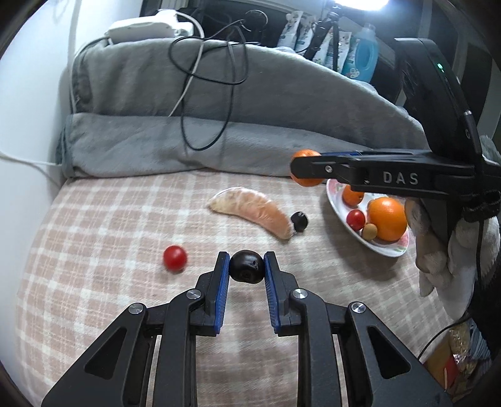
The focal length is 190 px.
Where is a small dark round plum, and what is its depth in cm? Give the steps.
Pixel: (246, 263)
Edge pixels: (245, 282), (249, 250)
Size in the image = √((249 − 245)² + (282 − 250)²) = 32 px
Real size ≈ 2.1 cm
Depth = focal length × real size / size in the image = 190 × 2.1 / 32 = 12.5 cm
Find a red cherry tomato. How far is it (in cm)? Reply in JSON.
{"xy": [174, 255], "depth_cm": 17.1}
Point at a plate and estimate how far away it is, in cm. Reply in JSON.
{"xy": [395, 249], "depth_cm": 22.4}
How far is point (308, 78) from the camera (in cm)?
24.9
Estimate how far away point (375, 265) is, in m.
0.230
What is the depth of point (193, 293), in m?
0.079
